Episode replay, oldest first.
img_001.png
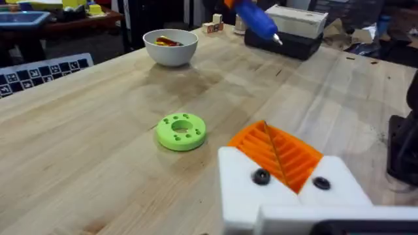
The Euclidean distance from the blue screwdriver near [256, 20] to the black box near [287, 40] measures 0.294 m.
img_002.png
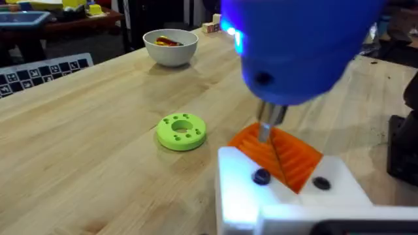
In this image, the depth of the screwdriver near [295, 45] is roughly 0.067 m.
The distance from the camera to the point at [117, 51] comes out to 3.120 m.
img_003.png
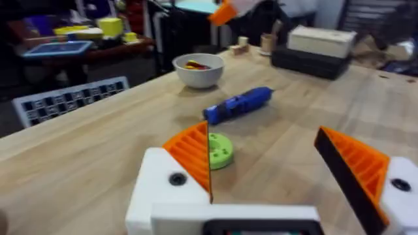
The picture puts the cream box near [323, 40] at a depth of 0.769 m.
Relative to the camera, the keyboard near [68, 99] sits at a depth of 1.440 m.
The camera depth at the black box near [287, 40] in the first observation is 0.759 m.
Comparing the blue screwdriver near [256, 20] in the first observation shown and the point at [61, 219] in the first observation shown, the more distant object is the blue screwdriver near [256, 20] in the first observation shown.
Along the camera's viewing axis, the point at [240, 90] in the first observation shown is 0.589 m out.
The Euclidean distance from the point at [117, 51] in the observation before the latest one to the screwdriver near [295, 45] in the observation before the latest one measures 3.395 m.
